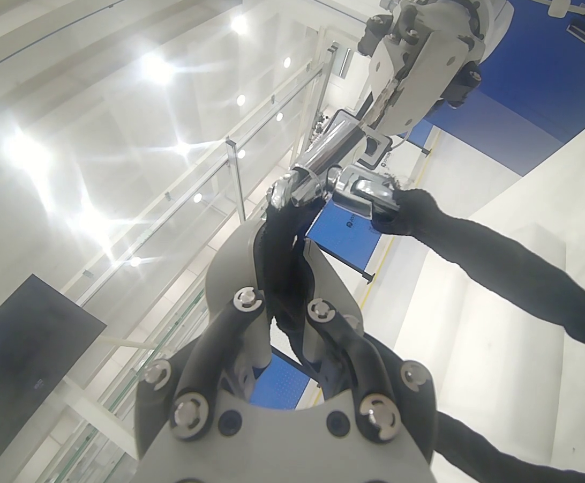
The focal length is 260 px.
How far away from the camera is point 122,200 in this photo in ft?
11.977

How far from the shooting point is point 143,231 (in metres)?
3.934

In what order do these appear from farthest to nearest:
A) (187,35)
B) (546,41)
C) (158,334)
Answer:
(158,334)
(187,35)
(546,41)

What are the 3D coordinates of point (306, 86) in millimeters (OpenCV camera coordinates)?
(298, -3248, 5378)

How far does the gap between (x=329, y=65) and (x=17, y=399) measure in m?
6.750

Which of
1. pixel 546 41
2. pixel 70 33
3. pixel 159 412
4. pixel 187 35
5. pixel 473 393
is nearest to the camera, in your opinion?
pixel 159 412

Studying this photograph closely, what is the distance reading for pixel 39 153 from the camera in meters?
2.653

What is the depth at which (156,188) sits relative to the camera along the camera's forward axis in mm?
3997

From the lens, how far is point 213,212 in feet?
16.542

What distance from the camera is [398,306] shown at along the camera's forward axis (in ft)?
7.585

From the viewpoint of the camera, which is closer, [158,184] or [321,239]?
[321,239]

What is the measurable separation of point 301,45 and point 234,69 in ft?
5.778

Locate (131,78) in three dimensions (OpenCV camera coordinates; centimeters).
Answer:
(-199.3, -201.9, 304.8)

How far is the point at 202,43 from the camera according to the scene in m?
3.527

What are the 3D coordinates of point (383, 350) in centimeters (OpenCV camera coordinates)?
(2.9, 3.5, 8.2)

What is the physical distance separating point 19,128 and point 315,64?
4.668 metres

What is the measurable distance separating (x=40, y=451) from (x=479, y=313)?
5757 mm

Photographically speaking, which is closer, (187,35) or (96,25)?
(96,25)

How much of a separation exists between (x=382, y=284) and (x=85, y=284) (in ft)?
13.155

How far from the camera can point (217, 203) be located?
5.021m

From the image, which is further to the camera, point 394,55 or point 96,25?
point 96,25

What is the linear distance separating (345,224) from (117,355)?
4.613 m

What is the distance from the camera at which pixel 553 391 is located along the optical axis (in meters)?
0.214
